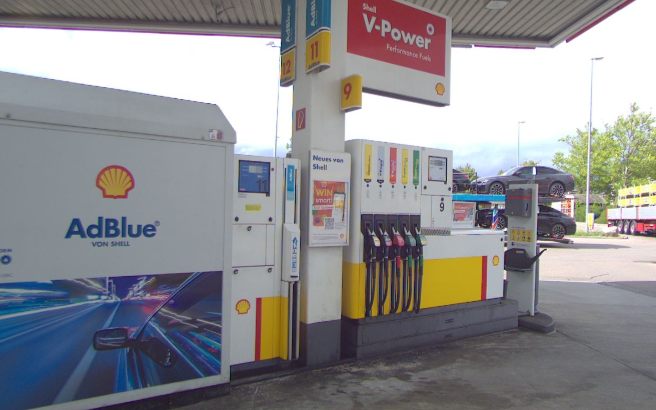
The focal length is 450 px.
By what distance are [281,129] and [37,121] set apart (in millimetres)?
1839

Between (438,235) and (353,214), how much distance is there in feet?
3.91

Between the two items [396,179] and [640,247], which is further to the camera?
[640,247]

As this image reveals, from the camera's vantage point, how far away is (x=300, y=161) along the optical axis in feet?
14.3

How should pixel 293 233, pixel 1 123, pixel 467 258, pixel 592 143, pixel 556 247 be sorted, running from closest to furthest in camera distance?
pixel 1 123
pixel 293 233
pixel 467 258
pixel 556 247
pixel 592 143

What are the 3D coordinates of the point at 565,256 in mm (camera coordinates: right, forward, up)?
(8311, 15621, -1732)

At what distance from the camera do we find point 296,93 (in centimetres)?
434

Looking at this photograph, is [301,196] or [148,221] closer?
[148,221]

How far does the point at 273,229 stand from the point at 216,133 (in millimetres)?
960

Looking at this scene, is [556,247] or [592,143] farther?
[592,143]

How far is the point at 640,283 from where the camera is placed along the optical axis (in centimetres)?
986

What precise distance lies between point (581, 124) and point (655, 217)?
46143 millimetres

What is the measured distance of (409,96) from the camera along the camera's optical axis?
5.09 meters

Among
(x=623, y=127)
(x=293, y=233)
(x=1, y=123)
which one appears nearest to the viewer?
(x=1, y=123)

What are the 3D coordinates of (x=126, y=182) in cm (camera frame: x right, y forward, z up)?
(-144, 319, 15)

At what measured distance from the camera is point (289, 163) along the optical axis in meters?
4.06

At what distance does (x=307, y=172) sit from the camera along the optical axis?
415 cm

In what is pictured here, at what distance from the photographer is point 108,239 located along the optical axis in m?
3.12

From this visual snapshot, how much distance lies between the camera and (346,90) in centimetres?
431

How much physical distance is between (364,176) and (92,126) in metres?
2.43

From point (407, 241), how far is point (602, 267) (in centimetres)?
1078

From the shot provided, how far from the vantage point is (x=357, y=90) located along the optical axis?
14.1 feet

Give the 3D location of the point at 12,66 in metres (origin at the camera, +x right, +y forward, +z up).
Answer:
(-1.96, 2.81, 0.83)
